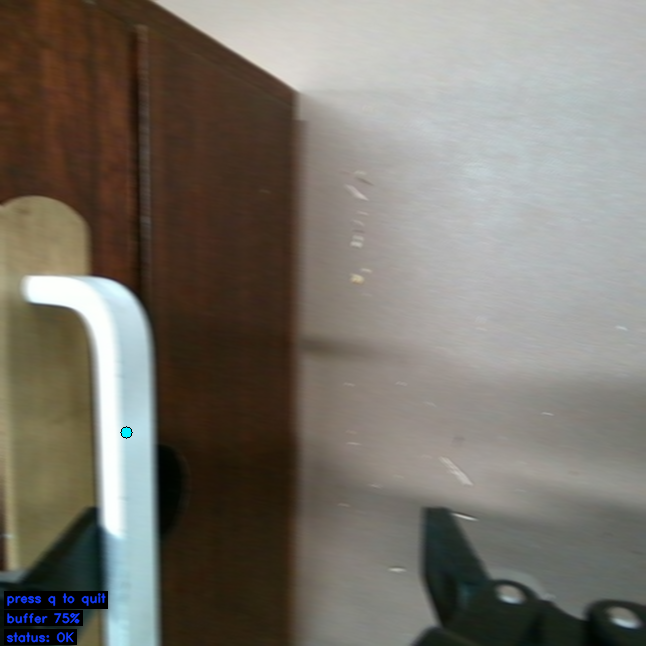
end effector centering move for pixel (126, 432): left 3.4 cm, up 4.0 cm
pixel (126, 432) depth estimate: 12.9 cm
